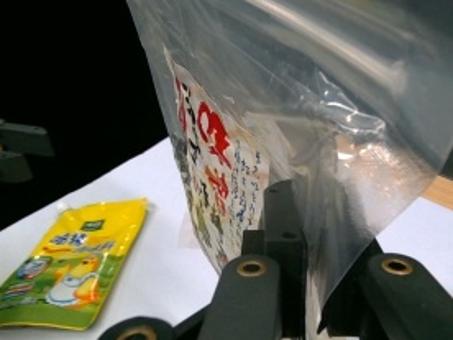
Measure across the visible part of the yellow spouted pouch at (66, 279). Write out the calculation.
Actual size ≈ 20.7 cm
Endpoints: (27, 326), (136, 198)
Size in the image = √((136 - 27)² + (326 - 198)²) = 168 px
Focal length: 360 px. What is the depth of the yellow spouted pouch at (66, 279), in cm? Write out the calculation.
Distance = focal length · actual size / size in the image = 360 · 20.7 / 168 = 44.4 cm
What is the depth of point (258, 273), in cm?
6.9
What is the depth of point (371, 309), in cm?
6.9
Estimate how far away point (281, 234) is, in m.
0.079
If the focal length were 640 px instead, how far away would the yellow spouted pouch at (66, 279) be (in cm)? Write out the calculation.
Distance = focal length · actual size / size in the image = 640 · 20.7 / 168 = 78.9 cm
